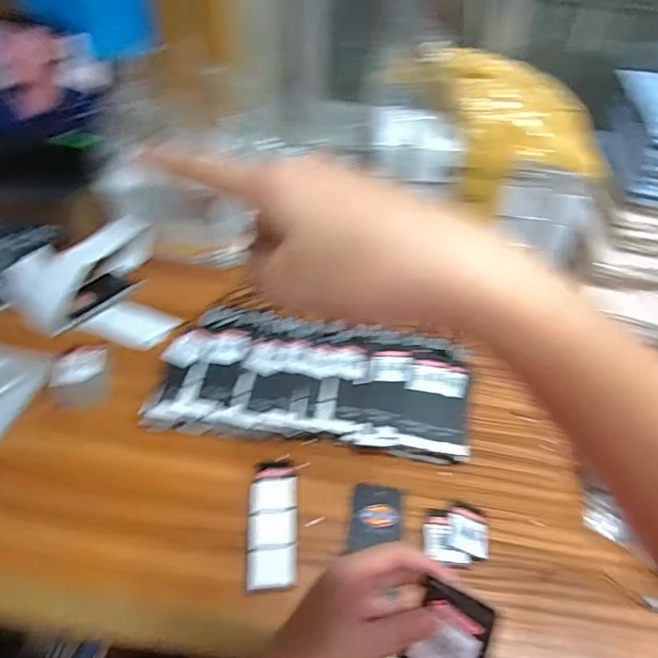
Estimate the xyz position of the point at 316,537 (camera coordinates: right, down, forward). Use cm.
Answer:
(-1.1, 19.3, 46.2)

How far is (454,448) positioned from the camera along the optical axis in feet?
1.709

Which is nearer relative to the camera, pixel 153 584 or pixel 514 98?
pixel 153 584

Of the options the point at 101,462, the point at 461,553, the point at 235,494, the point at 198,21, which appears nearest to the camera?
the point at 461,553

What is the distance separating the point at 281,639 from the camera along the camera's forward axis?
30.7 cm

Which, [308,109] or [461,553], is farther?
[308,109]

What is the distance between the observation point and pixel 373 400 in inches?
21.73

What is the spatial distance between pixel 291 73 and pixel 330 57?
0.074 m

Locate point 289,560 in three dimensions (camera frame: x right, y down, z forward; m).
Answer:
(-0.035, 0.206, 0.448)

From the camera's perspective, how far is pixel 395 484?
1.671ft

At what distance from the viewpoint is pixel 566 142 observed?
1.924 feet

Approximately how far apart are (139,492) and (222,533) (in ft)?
0.323

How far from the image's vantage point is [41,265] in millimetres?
657

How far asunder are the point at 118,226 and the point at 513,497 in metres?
0.630

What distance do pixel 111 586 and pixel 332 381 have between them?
285 mm

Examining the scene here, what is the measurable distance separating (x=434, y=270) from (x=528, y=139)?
1.714 feet

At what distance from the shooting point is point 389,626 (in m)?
0.305

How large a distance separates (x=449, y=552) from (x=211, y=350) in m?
0.334

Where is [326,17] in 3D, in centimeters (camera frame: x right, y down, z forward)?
(-0.3, -46.8, 72.8)

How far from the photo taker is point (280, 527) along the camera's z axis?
18.28 inches

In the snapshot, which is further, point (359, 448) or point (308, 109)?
point (308, 109)

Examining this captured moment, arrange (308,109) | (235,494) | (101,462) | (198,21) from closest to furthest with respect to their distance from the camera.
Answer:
1. (101,462)
2. (235,494)
3. (198,21)
4. (308,109)

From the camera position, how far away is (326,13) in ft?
2.378
